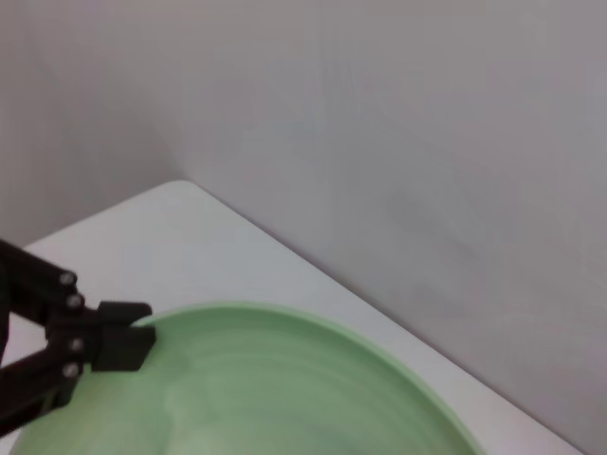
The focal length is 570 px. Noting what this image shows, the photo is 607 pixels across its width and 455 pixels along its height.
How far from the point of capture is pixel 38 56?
0.855m

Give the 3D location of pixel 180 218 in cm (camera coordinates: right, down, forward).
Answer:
(-15.0, -1.2, 66.7)

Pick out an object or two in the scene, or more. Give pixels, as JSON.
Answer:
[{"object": "plate", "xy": [285, 390]}]

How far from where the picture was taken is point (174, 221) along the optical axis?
663 millimetres

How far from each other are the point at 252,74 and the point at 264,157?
0.086 meters

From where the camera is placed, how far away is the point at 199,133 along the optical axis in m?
0.617

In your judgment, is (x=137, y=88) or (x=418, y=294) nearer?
(x=418, y=294)

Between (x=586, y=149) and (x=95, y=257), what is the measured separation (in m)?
0.494

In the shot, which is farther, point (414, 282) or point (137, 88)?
point (137, 88)

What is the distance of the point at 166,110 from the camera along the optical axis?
0.648m

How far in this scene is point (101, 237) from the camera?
0.644 m

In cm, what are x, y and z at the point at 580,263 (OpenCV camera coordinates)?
(15.8, 2.1, 33.9)

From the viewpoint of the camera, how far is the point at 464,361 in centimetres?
47.5

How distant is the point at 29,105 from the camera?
2.950ft

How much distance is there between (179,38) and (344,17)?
8.80 inches

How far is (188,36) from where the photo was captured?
52.7 cm

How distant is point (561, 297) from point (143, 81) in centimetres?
49.3

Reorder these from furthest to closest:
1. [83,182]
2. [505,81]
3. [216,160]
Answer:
[83,182]
[216,160]
[505,81]
